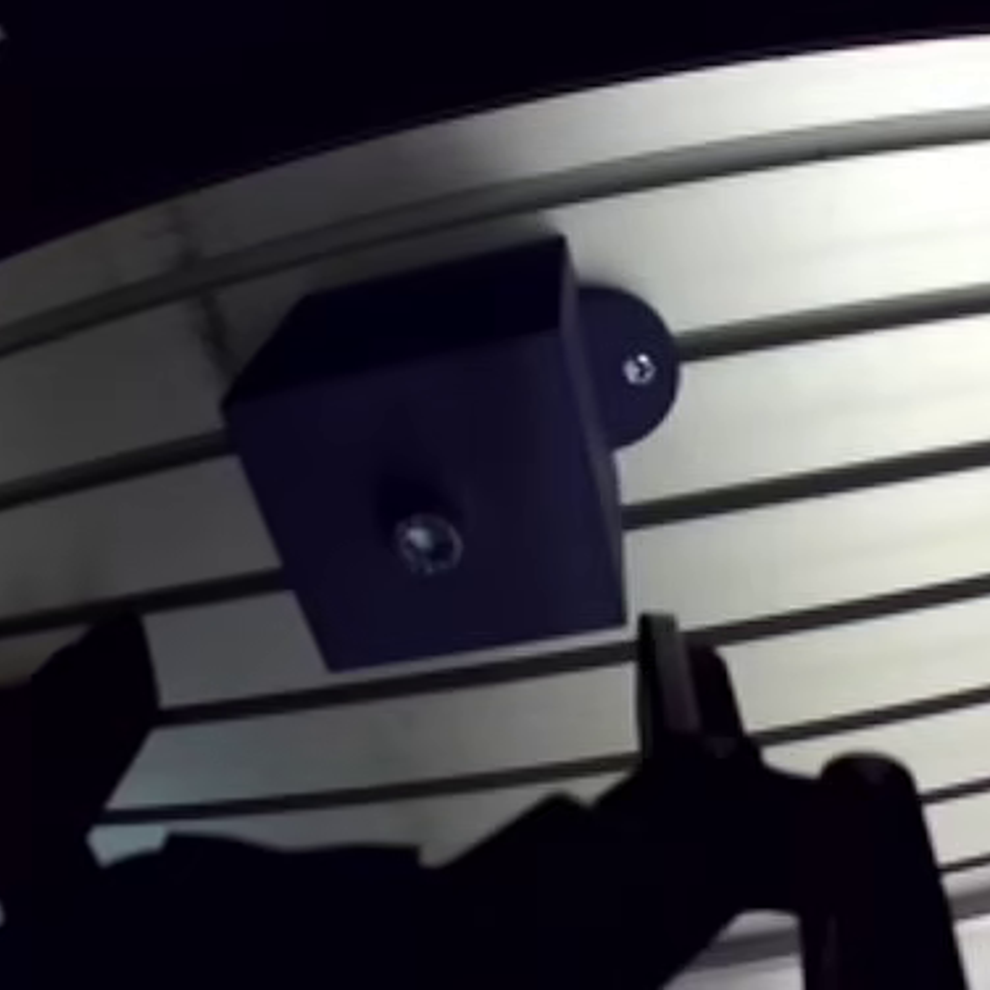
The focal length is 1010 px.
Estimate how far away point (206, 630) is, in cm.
32.6
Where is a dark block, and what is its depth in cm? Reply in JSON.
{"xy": [422, 448], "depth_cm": 20.9}
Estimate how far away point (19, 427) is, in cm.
28.4
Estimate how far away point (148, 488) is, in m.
0.296
